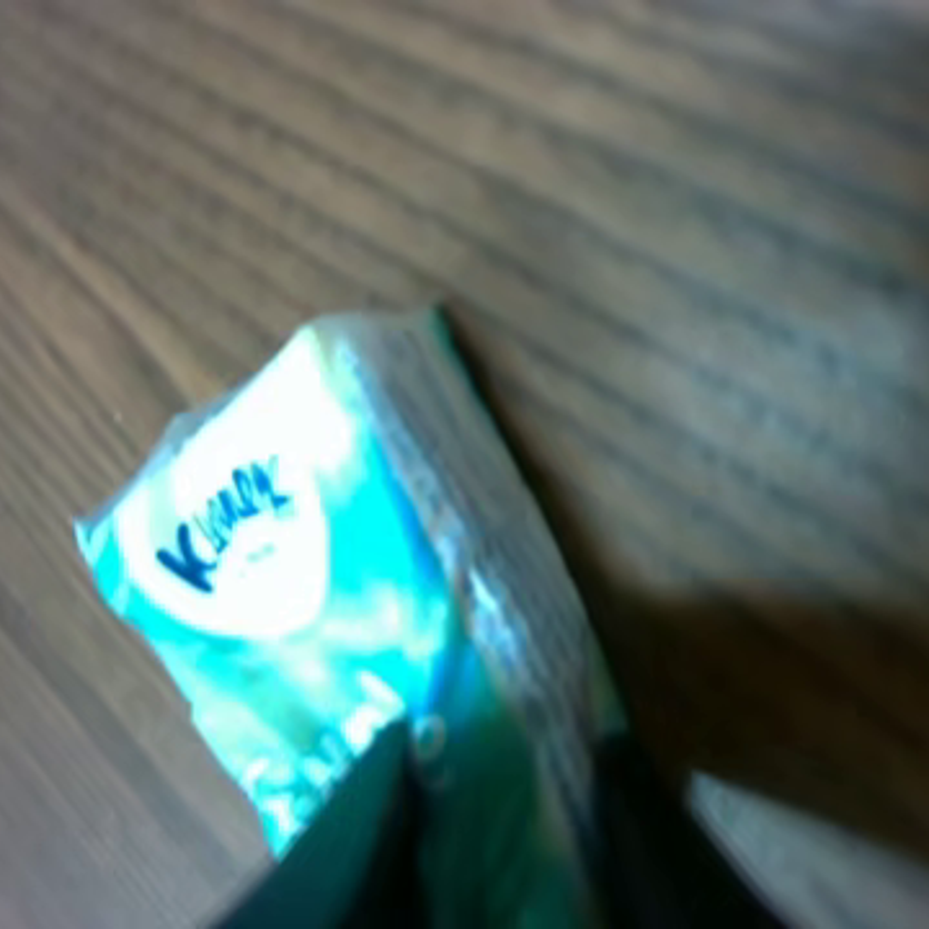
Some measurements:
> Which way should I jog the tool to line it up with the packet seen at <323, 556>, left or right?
Left, judging by the image.
